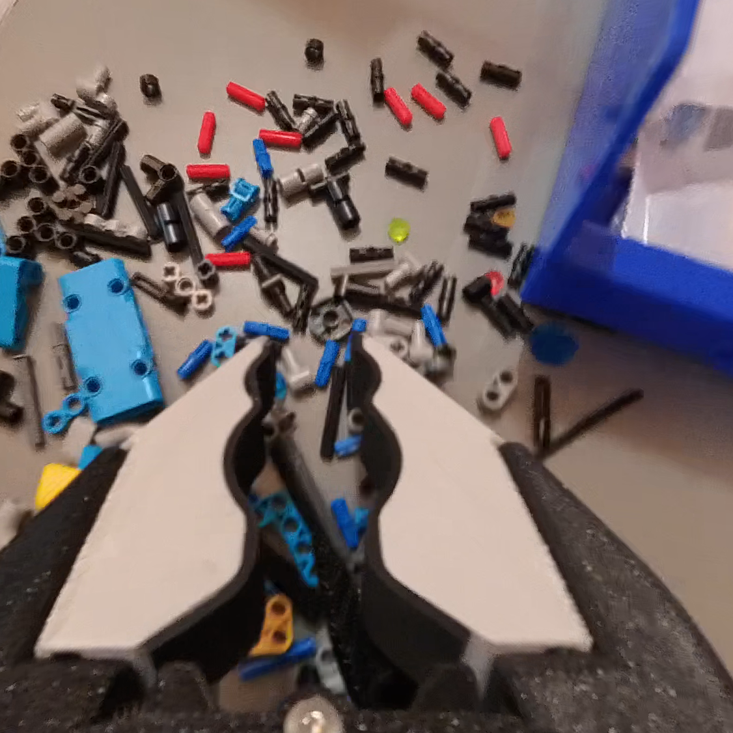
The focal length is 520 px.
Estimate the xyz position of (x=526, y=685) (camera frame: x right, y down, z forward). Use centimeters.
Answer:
(1.7, 3.6, 5.9)

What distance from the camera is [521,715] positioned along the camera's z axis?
5.7 centimetres

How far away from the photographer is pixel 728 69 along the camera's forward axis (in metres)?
0.162

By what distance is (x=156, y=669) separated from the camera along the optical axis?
0.059m

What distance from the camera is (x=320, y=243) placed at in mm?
197

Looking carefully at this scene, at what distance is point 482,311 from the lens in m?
0.196

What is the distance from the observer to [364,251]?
193 mm

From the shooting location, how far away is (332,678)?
0.501 feet

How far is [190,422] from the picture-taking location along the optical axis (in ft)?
0.317

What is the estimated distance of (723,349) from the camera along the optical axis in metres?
0.161
